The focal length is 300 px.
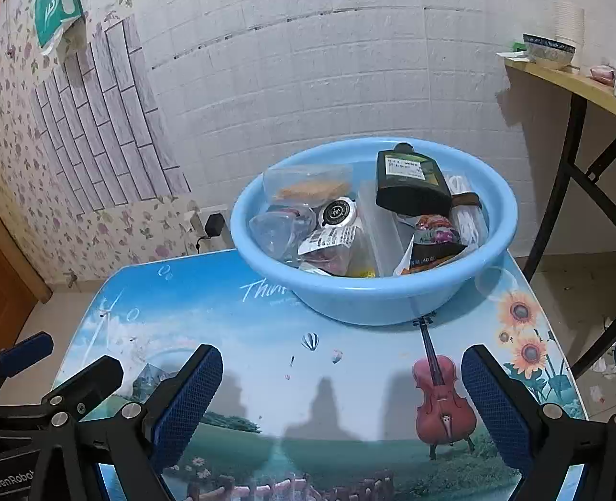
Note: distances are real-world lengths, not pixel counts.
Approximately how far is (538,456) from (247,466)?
0.643ft

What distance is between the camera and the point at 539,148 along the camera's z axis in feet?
1.862

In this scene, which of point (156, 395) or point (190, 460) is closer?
point (156, 395)

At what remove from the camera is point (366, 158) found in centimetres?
34.0

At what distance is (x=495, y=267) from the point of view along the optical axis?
26.3cm

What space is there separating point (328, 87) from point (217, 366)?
64.6cm

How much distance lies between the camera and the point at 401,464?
0.150 m

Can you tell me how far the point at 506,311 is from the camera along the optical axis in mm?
220

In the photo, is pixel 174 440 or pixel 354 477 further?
pixel 354 477

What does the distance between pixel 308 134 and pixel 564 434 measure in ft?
2.363

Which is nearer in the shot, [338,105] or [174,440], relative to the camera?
[174,440]

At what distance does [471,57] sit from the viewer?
475mm

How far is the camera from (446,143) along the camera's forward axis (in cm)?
63.1

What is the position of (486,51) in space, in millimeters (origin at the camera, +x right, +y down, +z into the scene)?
(380, -456, 454)

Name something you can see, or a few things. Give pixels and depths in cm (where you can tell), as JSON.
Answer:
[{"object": "dark flat bottle", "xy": [409, 178], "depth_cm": 21.3}, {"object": "light blue plastic basin", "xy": [365, 298], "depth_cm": 16.0}, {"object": "round black-and-white tin", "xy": [338, 212], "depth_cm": 26.9}, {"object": "folding side table", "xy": [614, 99]}]

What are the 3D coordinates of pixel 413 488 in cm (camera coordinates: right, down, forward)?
(6.4, 15.4, 13.4)

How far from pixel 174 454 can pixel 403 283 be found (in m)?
0.136

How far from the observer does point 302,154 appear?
13.06 inches
